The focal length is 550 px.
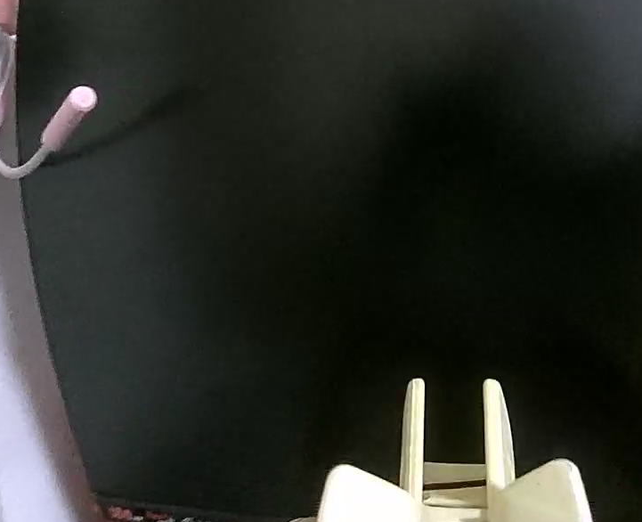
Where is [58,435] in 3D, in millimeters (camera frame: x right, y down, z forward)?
(-215, 120, 386)

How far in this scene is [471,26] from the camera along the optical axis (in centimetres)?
16.2

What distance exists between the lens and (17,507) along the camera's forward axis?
0.329 m

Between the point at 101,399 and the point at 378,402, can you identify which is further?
the point at 101,399

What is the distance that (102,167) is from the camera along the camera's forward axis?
0.203 metres

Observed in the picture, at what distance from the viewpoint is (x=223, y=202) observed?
0.197 metres

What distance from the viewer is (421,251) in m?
0.186

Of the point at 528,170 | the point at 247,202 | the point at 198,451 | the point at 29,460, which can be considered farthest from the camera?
the point at 29,460

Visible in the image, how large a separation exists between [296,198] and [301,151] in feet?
0.053

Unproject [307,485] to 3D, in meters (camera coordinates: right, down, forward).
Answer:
(-0.008, 0.096, 0.226)

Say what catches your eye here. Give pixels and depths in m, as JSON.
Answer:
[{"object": "dark flat monitor screen", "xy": [556, 160], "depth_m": 0.167}]

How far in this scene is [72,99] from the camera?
0.151 m

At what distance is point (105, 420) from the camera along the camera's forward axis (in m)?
0.241

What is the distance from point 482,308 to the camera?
18.7 centimetres

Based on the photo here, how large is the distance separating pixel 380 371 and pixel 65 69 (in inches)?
6.93

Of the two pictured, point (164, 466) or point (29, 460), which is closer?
point (164, 466)

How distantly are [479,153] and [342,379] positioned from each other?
0.098 metres

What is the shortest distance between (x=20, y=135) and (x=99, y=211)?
0.055 metres
